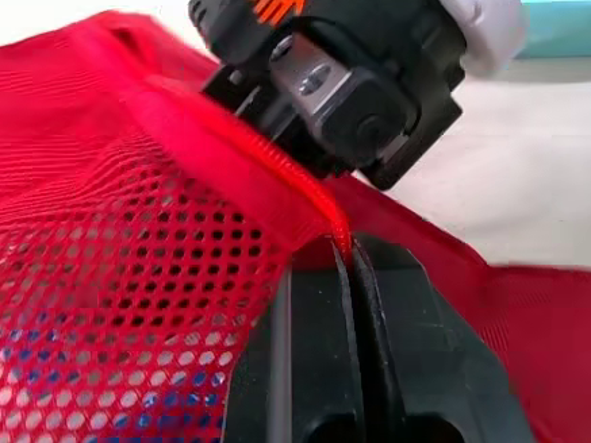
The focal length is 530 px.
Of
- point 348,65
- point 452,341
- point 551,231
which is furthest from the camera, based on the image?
point 551,231

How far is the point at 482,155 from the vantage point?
0.636 ft

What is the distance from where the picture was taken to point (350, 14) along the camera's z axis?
101mm

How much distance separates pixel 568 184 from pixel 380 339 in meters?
0.140

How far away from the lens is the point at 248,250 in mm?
113

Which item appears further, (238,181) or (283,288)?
(238,181)

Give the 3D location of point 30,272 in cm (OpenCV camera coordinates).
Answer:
(-6.5, 1.2, 13.3)

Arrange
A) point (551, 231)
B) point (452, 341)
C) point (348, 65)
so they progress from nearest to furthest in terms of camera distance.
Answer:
point (452, 341)
point (348, 65)
point (551, 231)

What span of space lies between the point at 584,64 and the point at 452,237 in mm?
126

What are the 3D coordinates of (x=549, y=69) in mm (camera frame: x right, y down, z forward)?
(110, -66, 229)

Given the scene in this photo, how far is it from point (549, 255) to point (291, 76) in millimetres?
96

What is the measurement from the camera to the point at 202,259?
0.391 feet

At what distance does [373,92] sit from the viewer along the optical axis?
0.102m

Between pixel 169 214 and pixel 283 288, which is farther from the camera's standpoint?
pixel 169 214

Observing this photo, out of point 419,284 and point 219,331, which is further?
point 219,331

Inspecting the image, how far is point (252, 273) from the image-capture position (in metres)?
0.110

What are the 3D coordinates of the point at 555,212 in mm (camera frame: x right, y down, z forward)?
(82, -3, 169)

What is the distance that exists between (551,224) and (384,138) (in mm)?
84

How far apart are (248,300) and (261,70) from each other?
0.156 ft

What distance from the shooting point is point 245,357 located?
67 mm

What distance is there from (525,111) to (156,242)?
0.514ft

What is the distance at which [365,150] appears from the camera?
0.360ft

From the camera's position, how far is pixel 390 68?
10.4cm
